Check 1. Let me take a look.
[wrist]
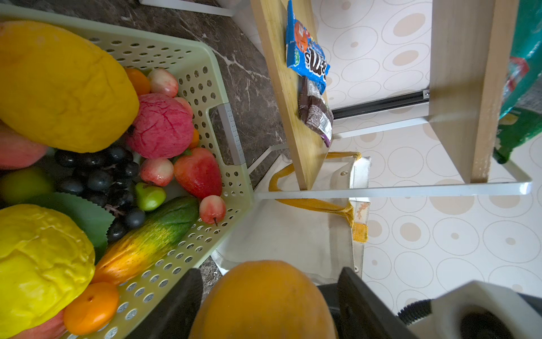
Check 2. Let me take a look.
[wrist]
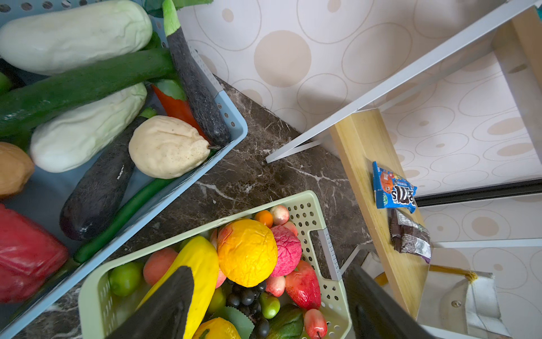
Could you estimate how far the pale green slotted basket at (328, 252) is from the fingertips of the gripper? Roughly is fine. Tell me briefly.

Around 25 centimetres to the pale green slotted basket at (328, 252).

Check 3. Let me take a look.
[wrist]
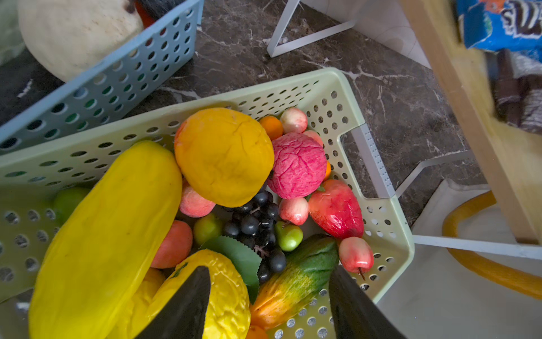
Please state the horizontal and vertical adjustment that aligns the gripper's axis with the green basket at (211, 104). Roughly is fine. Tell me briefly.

4 centimetres to the left and 6 centimetres up.

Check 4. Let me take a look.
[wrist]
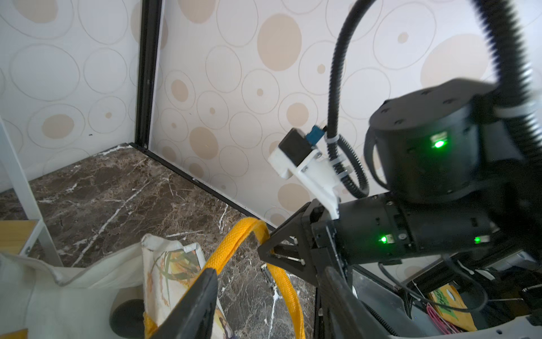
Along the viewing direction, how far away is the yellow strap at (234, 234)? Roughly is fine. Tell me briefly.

It's roughly 19 centimetres from the lens.

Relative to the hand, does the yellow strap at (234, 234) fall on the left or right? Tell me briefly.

Should be left.

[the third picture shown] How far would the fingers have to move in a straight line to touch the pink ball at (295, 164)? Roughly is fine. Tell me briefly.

approx 11 centimetres

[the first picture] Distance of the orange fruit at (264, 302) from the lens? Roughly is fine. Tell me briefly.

Maybe 7 centimetres.

